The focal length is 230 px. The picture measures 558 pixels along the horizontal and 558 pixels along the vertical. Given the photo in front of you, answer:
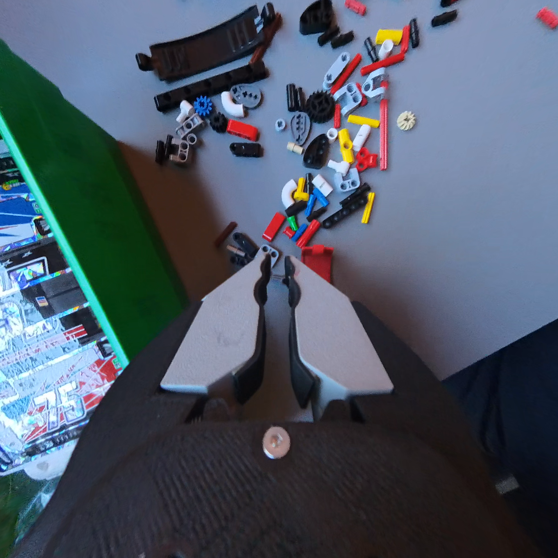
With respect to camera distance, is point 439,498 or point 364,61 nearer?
point 439,498

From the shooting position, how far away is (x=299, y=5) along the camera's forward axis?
0.171 meters

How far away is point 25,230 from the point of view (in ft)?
0.488

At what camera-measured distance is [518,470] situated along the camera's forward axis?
0.281m

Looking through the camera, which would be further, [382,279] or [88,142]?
[382,279]

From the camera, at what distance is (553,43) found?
166mm

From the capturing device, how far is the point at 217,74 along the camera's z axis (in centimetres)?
17.9

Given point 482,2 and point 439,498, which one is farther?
point 482,2

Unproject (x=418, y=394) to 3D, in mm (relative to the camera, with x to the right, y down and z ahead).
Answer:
(37, 31, 62)

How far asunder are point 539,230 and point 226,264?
24.7cm

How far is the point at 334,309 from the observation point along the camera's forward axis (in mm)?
91

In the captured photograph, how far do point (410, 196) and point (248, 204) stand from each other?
0.419 ft

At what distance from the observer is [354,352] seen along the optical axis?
0.074 m

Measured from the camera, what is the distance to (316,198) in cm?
18.4

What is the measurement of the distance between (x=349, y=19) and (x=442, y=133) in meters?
0.108

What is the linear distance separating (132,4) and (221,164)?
13.3 cm

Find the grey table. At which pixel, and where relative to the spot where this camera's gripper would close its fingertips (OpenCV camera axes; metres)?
(452, 211), offset (0.136, -0.038, 0.031)

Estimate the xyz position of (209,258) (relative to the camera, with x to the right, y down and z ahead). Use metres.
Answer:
(-0.059, -0.017, 0.196)
